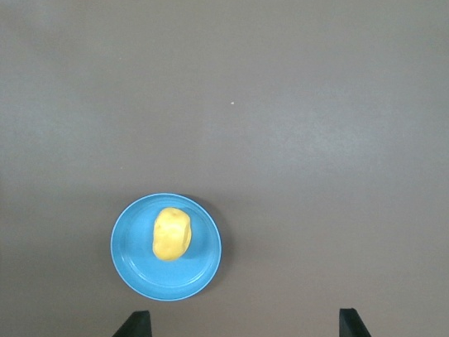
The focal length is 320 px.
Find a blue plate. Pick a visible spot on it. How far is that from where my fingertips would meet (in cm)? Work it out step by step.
Where the fingertips would meet: pixel (245, 315), depth ≈ 16.4 cm
Blue plate: pixel (160, 280), depth ≈ 59.3 cm
Ahead = object depth − fingertip depth = 59.3 − 16.4 = 42.9 cm
Right of the fingertips ≈ -18.6 cm
Down from the fingertips ≈ 9.2 cm
Distance = √(ahead² + right² + down²) = √(42.9² + (-18.6)² + 9.2²) = 47.7 cm
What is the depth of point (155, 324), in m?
0.61
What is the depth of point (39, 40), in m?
0.55
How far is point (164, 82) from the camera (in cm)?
55.8
